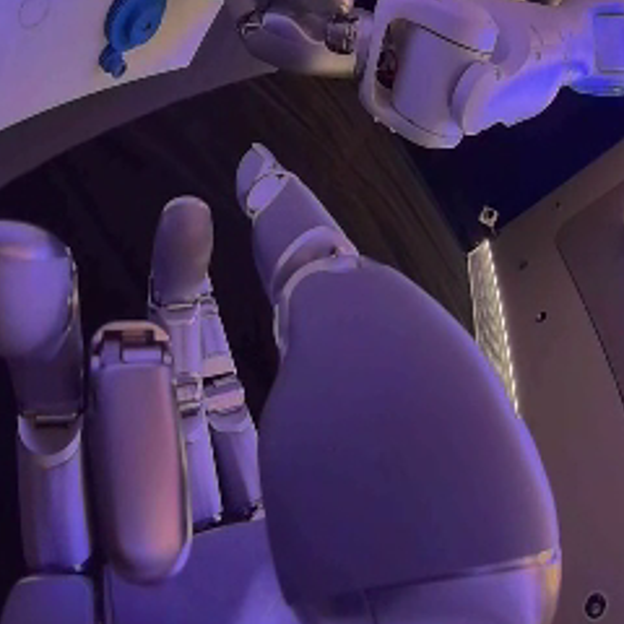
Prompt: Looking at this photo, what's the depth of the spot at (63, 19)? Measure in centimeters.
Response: 17 cm

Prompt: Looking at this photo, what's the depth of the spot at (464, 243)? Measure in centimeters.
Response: 290 cm

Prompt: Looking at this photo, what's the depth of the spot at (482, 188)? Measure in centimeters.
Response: 267 cm

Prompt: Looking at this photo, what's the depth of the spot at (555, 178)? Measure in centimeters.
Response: 241 cm

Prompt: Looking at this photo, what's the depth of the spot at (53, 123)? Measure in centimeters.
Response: 25 cm

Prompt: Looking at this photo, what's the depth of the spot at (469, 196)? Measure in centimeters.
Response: 273 cm

